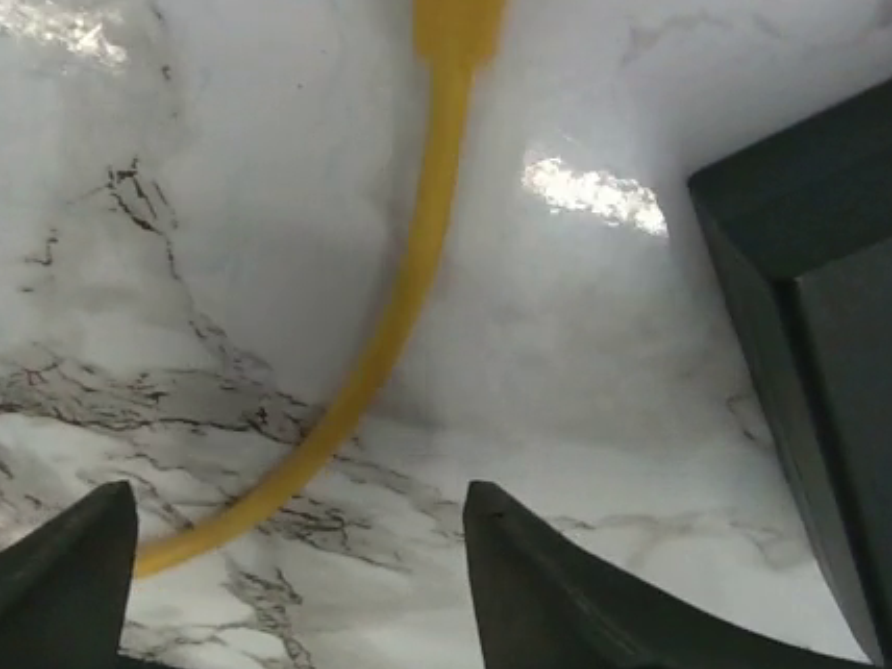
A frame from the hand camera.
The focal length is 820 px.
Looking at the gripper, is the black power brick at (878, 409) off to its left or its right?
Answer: Right
